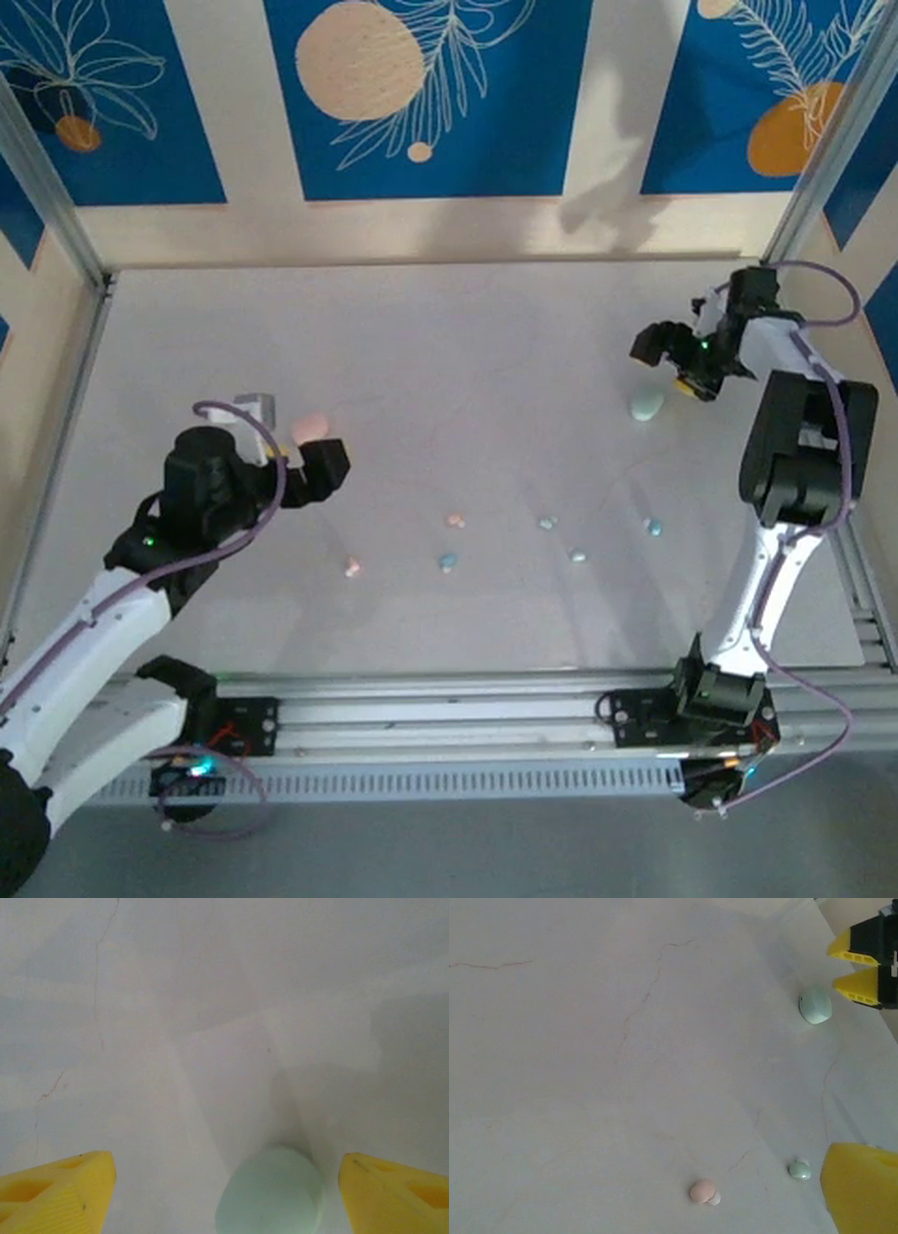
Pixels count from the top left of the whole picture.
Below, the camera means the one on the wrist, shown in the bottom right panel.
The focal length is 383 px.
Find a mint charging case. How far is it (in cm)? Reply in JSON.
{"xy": [815, 1005], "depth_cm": 51.9}
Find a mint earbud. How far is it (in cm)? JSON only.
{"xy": [799, 1169], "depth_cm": 36.9}
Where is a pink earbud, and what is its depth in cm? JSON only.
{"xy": [703, 1190], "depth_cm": 30.0}
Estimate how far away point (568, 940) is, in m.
0.37
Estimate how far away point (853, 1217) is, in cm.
8.2
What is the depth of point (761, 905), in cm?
63.4
